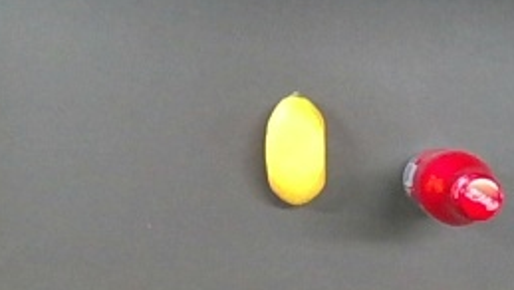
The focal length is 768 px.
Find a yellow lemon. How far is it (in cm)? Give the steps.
Position in the image: (294, 150)
Endpoints: (295, 92), (295, 205)
Apparent size = 205 - 92 = 113 px
Actual size: about 8.7 cm
Depth = focal length * actual size / apparent size = 768 * 8.7 / 113 = 59.1 cm
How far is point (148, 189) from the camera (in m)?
0.623
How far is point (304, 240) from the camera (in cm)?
62.5
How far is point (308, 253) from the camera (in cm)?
62.6
